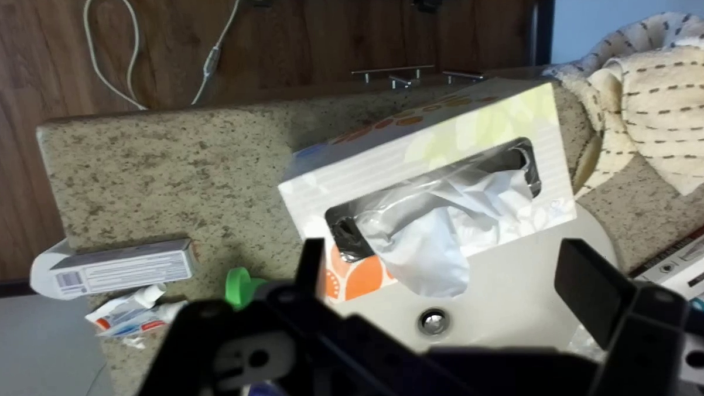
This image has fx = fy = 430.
(1) What is the distance between the camera and the tissue at (430, 247)?
Solution: about 342mm
(2) In terms of distance to the camera, which is greater: the small carton at (125, 270) or the pale basin at (508, 308)?
Solution: the pale basin
(3) From this vantage point, how far off is the box at (397, 165)?
Solution: about 337mm
(4) Which is at less depth: pixel (258, 223) or pixel (586, 349)?
Solution: pixel (258, 223)
